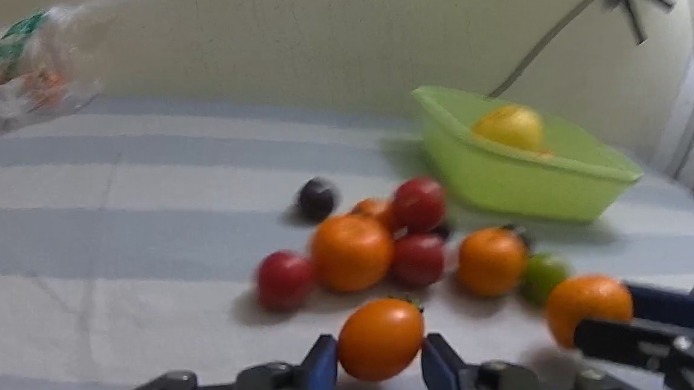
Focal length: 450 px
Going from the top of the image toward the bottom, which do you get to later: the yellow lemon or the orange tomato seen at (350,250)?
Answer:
the orange tomato
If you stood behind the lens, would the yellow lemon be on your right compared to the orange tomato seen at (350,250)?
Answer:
yes
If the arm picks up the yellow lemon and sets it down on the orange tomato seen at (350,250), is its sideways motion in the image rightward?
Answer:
no
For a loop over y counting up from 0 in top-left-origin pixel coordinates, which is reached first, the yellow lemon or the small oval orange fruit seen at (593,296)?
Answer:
the yellow lemon
